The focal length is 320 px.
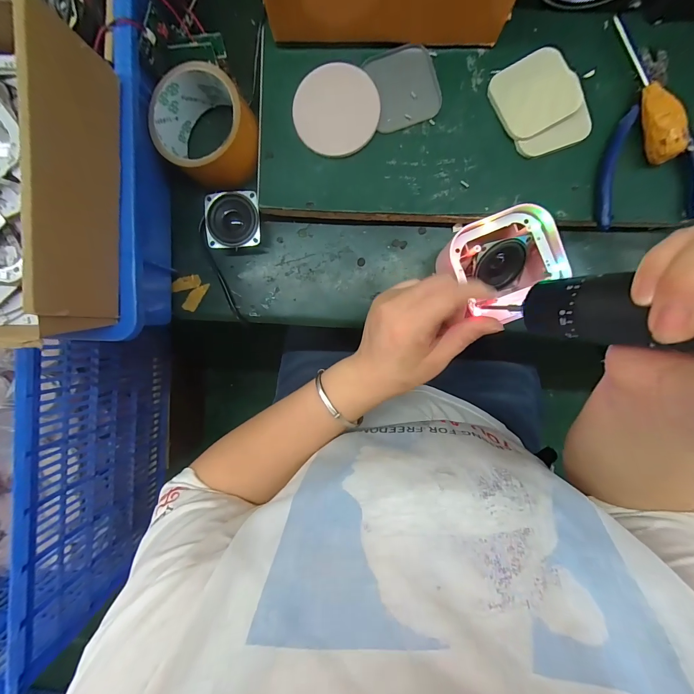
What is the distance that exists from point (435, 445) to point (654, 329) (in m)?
0.190

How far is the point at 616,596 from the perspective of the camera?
0.576 ft

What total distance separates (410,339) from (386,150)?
0.188 meters

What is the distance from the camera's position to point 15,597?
499mm

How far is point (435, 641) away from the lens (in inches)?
6.71

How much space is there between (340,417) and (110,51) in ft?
1.169

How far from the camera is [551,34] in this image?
284mm

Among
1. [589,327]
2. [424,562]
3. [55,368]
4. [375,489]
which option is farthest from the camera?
[55,368]

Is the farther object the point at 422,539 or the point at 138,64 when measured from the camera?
the point at 138,64

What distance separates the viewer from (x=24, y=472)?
0.493 metres

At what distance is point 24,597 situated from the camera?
511 millimetres

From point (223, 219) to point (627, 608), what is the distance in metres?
0.406

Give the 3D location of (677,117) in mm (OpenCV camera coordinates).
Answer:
(272, -188, 262)

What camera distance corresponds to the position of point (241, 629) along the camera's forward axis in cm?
17.2

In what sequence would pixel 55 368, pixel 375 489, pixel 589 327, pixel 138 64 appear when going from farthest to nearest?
pixel 55 368, pixel 138 64, pixel 375 489, pixel 589 327

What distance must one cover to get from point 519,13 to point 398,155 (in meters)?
0.160

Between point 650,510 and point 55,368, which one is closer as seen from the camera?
point 650,510

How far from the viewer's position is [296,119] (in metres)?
0.293

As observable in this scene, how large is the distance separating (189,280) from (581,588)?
394 millimetres

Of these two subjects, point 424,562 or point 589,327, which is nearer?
point 589,327

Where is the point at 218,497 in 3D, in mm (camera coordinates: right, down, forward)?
(-117, 137, 290)

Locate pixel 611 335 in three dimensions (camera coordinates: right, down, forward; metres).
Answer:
(0.127, -0.006, 0.153)

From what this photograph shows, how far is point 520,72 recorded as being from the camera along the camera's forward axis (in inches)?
11.12
